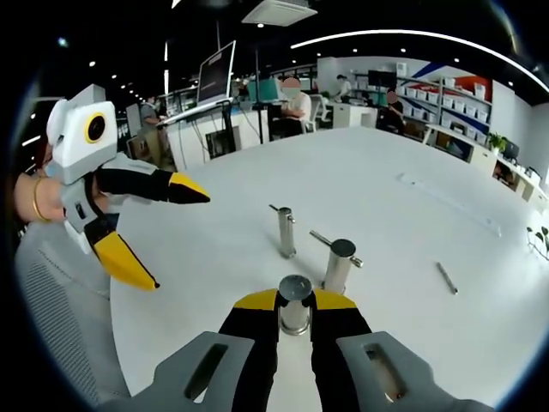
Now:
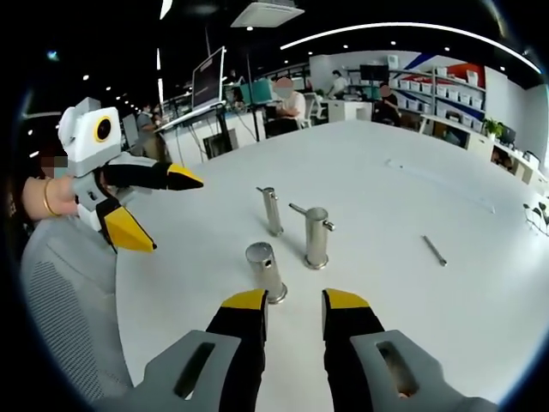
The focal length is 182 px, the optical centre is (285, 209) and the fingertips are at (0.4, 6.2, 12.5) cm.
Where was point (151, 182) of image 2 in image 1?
[150, 192]
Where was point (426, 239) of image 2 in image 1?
[439, 266]
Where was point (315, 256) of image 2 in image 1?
[333, 285]
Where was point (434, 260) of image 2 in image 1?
[446, 289]
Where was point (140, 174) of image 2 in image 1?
[137, 182]
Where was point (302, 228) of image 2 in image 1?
[323, 258]
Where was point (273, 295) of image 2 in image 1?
[295, 326]
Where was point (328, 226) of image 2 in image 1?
[355, 262]
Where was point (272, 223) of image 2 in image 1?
[285, 244]
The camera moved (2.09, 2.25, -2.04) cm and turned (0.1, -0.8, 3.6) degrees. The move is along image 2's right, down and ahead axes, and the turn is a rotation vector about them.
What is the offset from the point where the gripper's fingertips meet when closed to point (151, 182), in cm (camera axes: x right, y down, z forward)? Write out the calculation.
Match in image 1: (150, 192)
Lens distortion: too large to triangulate
Estimated depth ≈ 17.0 cm
Right of the camera ≈ -15.8 cm
Down from the camera ≈ -3.2 cm
Offset = (right, down, depth) - fingertips = (-15.8, -3.2, 17.0) - (0.4, 6.2, 12.5) = (-16.2, -9.4, 4.5) cm
Between the fingers? no
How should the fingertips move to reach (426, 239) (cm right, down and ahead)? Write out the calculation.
Match in image 1: (439, 266)
Lens distortion: too large to triangulate
Estimated depth ≈ 18.2 cm
Right of the camera ≈ 18.4 cm
Down from the camera ≈ 3.9 cm
Offset = (right, down, depth) - fingertips = (18.4, 3.9, 18.2) - (0.4, 6.2, 12.5) = (18.0, -2.3, 5.7) cm
Between the fingers? no
